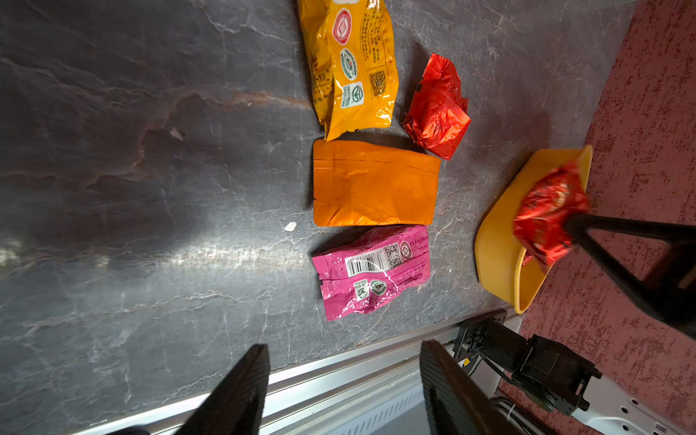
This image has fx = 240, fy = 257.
depth at pixel <178, 401>: 15.3 cm
pixel <597, 59> distance from lens: 47.8 cm
sensor-to-pink bag located at <372, 271> distance: 19.4 cm
greater camera distance (pixel <77, 234>, pixel <232, 214>): pixel <232, 214>
depth of pixel <560, 54>: 36.7 cm
farther object (pixel <485, 229> | pixel <469, 388>): pixel <485, 229>
